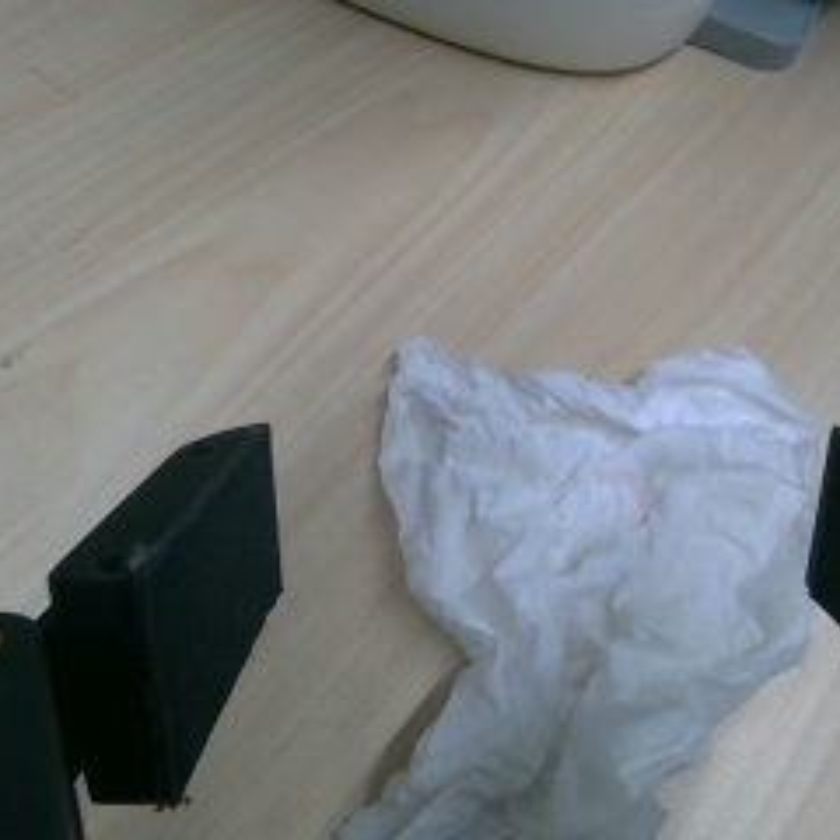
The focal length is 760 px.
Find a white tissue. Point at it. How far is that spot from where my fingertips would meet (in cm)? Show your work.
Where the fingertips would meet: pixel (544, 470), depth ≈ 11.4 cm
White tissue: pixel (607, 502), depth ≈ 16.7 cm
Ahead = object depth − fingertip depth = 16.7 − 11.4 = 5.3 cm
Right of the fingertips ≈ 1.8 cm
Down from the fingertips ≈ 1.1 cm
Straight-line distance = √(ahead² + right² + down²) = √(5.3² + 1.8² + 1.1²) = 5.7 cm
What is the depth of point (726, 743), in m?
0.15
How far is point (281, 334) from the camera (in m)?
0.18
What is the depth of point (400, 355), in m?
0.18
